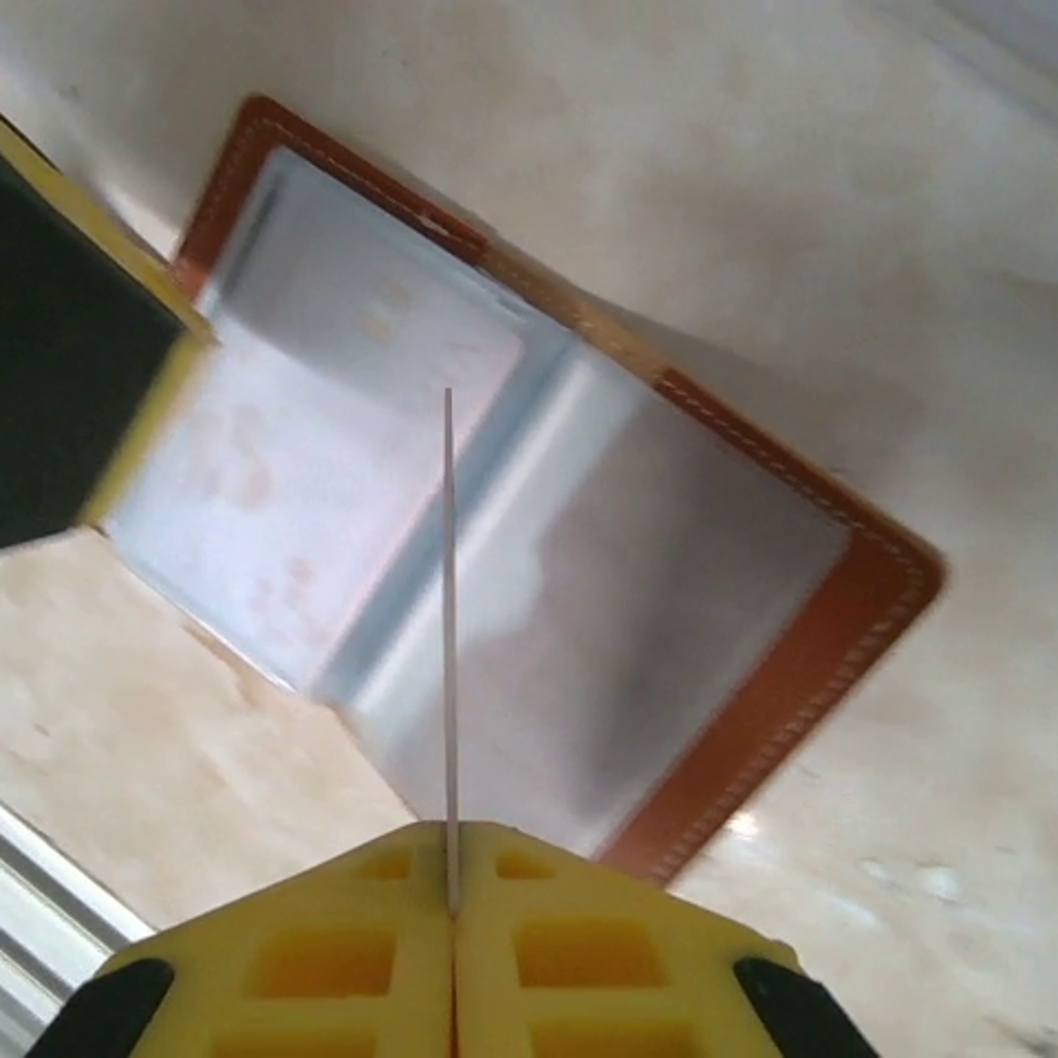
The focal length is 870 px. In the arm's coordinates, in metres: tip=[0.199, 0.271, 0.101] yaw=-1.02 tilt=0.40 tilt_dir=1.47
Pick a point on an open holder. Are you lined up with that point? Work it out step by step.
Open holder: at (629, 574)
Spot straight below the gripper: (575, 657)
Error right in the picture ≈ 0.009 m
Error up in the picture ≈ 0.017 m
Picture right, in the arm's axes = (cos(yaw), sin(yaw)) = (cos(-1.02), sin(-1.02)) = (0.523, -0.852)
Picture up, in the arm's axes = (-sin(yaw), cos(yaw)) = (0.852, 0.523)
Move = error right · picture right + error up · picture up = 0.009 · (0.523, -0.852) + 0.017 · (0.852, 0.523) = (0.019, 0.001) m
New position = tip + move = (0.199, 0.271) + (0.019, 0.001) = (0.218, 0.272) m
Length of the move = √(0.019² + 0.001²) = 0.019 m
Lined up (within 0.02 m)? 0.019 < 0.02, so yes
